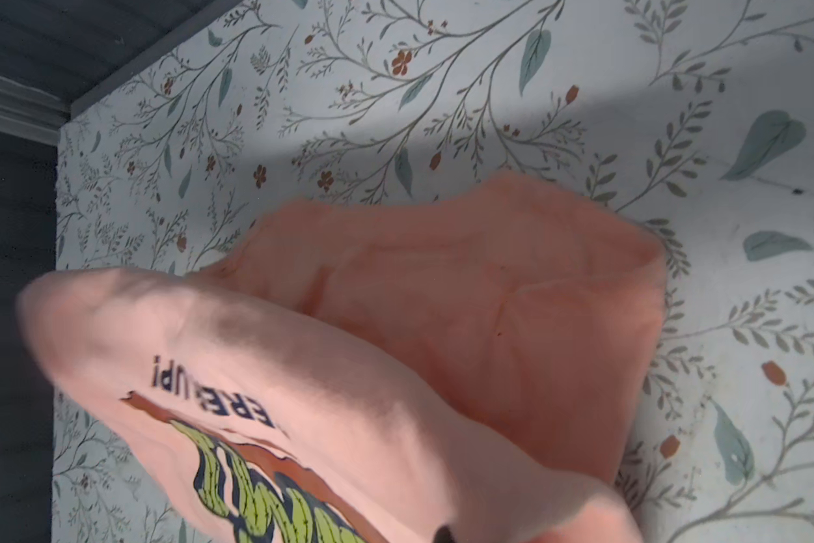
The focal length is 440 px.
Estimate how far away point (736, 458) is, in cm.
18.0
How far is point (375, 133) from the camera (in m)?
0.29
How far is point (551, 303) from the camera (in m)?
0.20
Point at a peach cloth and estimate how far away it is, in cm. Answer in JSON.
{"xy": [543, 357], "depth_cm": 20.1}
